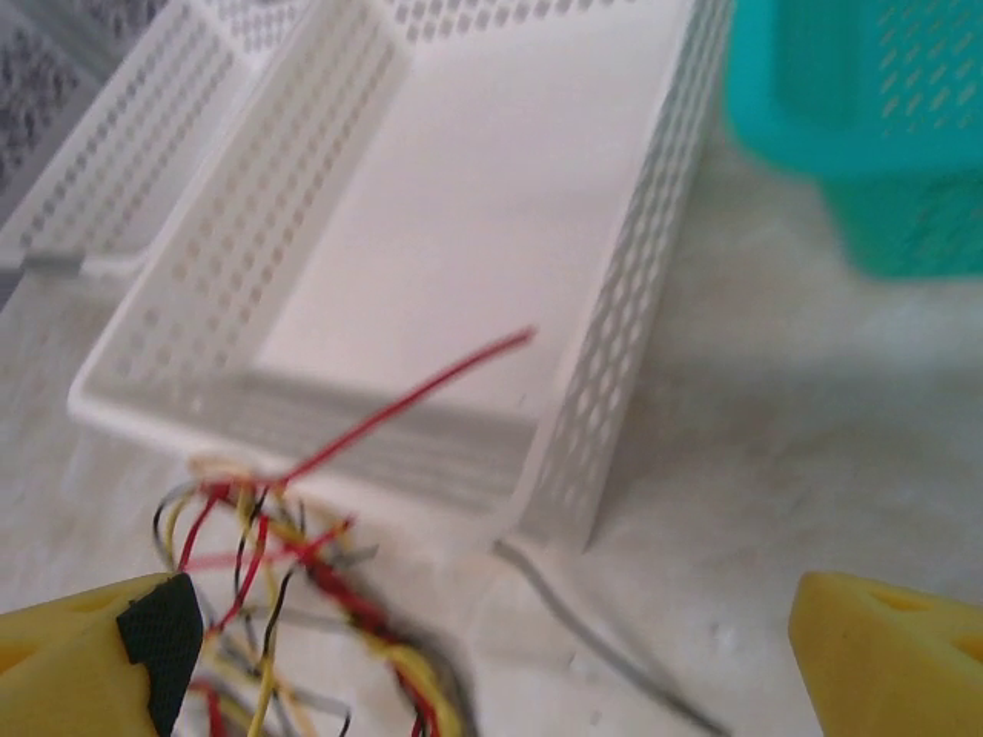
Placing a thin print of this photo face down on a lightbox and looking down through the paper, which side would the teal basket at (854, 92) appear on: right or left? Left
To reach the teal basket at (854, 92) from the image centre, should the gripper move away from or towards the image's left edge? Away from
